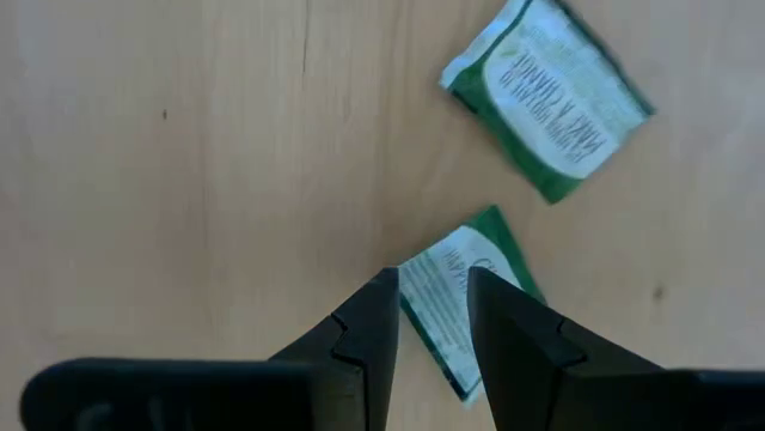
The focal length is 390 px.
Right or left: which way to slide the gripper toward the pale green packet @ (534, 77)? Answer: Right, I think.
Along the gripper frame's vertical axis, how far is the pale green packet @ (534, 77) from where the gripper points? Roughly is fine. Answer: It's 2 inches up.
